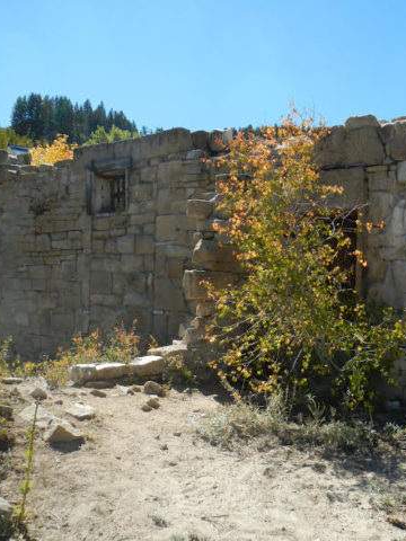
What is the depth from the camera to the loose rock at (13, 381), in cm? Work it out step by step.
Edge pixels: (0, 380), (23, 380)
Real size across the line of sight ≈ 19.5 cm
Size in the image = 23 - 0 = 23 px
Focal length ≈ 560 px
Depth = focal length * real size / size in the image = 560 * 19.5 / 23 = 474.8 cm
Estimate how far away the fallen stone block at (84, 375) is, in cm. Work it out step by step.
Edge pixels: (69, 372), (95, 372)
Real size across the line of sight ≈ 24.1 cm
Size in the image = 95 - 69 = 26 px
Depth = focal length * real size / size in the image = 560 * 24.1 / 26 = 519.1 cm
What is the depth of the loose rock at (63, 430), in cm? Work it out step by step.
Edge pixels: (43, 437), (84, 434)
Real size across the line of sight ≈ 26.4 cm
Size in the image = sqrt((84 - 43)^2 + (437 - 434)^2) = 41 px
Depth = focal length * real size / size in the image = 560 * 26.4 / 41 = 360.6 cm
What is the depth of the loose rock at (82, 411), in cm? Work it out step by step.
Edge pixels: (65, 408), (95, 415)
Real size across the line of sight ≈ 23.0 cm
Size in the image = sqrt((95 - 65)^2 + (415 - 408)^2) = 31 px
Depth = focal length * real size / size in the image = 560 * 23.0 / 31 = 415.5 cm
